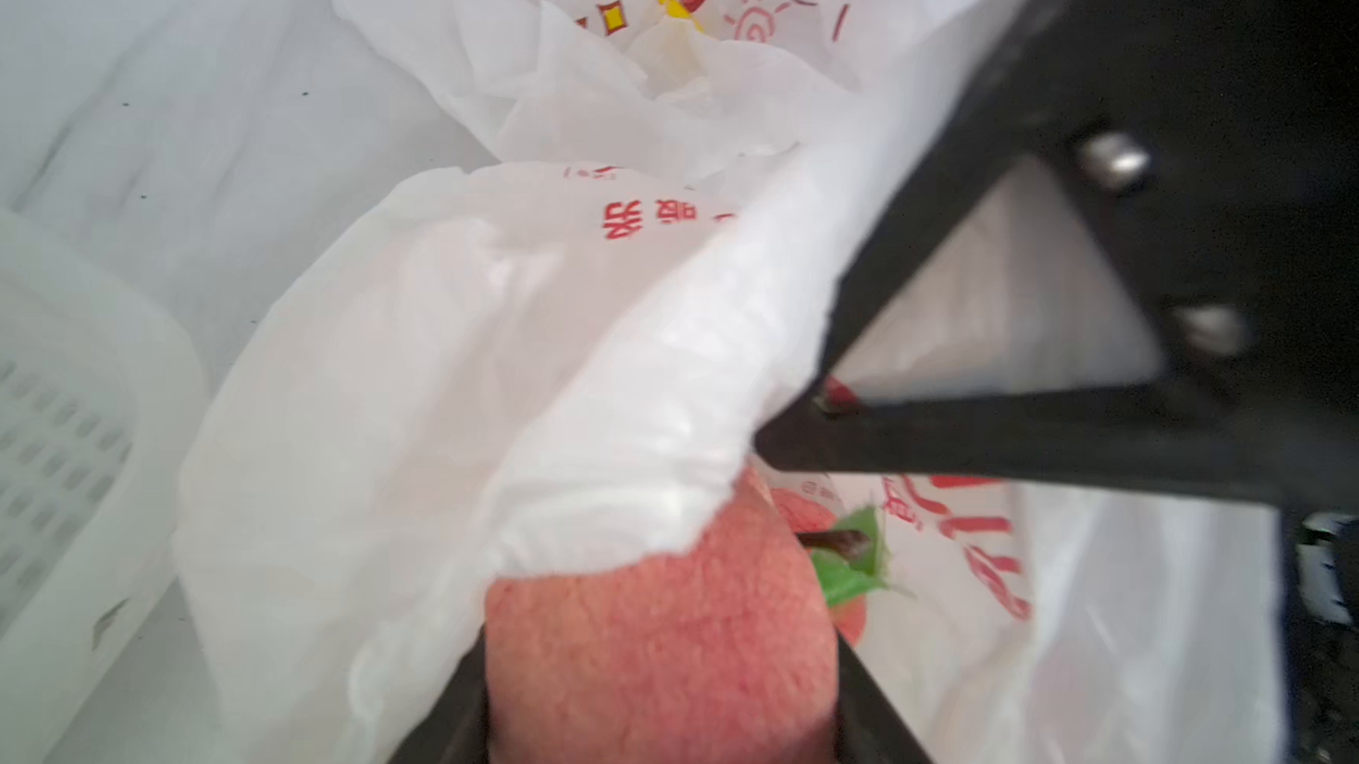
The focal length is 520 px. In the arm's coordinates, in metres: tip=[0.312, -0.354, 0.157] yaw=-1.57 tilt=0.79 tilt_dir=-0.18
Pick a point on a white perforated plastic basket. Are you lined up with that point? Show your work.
White perforated plastic basket: at (36, 383)
Spot straight below the gripper: (639, 634)
Error right in the picture ≈ -0.210 m
Error up in the picture ≈ 0.065 m
Picture right, in the arm's axes = (cos(yaw), sin(yaw)) = (cos(-1.57), sin(-1.57)) = (0.001, -1.000)
Picture up, in the arm's axes = (-sin(yaw), cos(yaw)) = (1.000, 0.001)
Move = error right × picture right + error up × picture up = -0.210 × (0.001, -1.000) + 0.065 × (1.000, 0.001) = (0.065, 0.210) m
New position = tip + move = (0.312, -0.354) + (0.065, 0.210) = (0.377, -0.144) m
Length of the move = √(0.065² + 0.210²) = 0.220 m
Lined up (within 0.02 m)? 0.220 ≥ 0.02, so no
